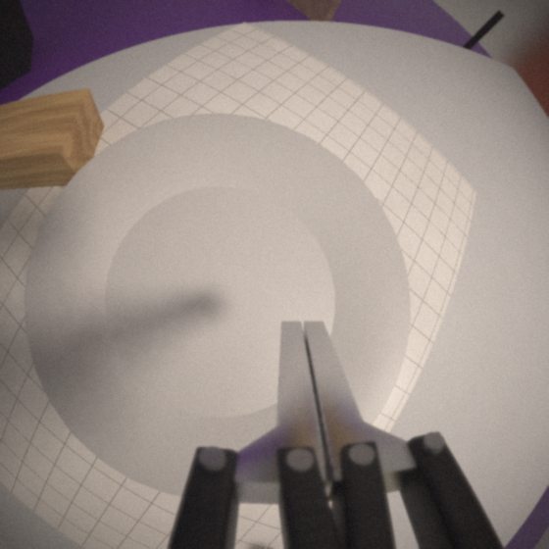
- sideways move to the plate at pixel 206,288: 4.5 centimeters to the left.
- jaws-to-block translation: 13.0 centimeters to the left, 8.7 centimeters up, 3.2 centimeters forward.
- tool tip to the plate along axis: 4.5 centimeters.
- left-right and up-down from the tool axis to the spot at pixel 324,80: 3.3 centimeters to the right, 14.6 centimeters up.
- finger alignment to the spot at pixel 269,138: 1.3 centimeters to the left, 7.9 centimeters up.
